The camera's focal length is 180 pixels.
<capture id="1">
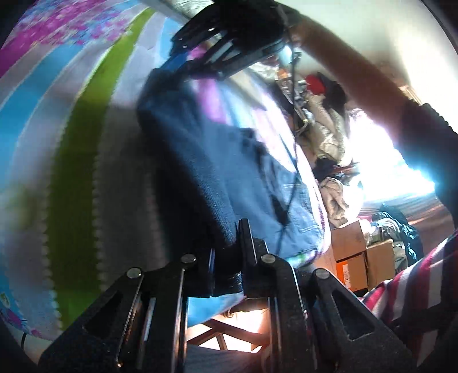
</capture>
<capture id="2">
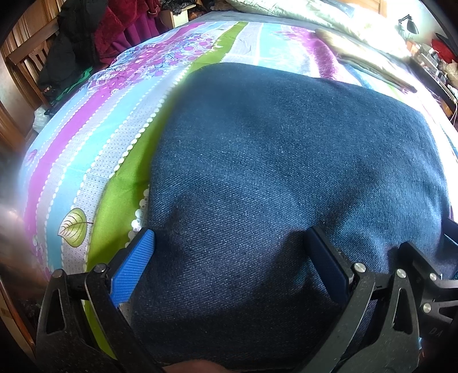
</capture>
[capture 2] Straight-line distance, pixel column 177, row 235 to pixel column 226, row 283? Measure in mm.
Approx. 35 millimetres
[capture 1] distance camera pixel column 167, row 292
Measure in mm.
Approx. 57 millimetres
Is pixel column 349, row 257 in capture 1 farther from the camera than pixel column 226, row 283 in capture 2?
Yes
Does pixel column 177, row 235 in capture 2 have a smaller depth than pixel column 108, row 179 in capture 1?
Yes
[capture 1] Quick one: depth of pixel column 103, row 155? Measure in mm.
Approx. 149 millimetres
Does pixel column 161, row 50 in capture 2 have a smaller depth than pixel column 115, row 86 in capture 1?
No
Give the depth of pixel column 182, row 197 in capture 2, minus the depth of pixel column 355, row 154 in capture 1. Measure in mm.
-1624 millimetres
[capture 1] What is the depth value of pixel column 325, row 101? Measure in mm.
Approx. 1876 millimetres
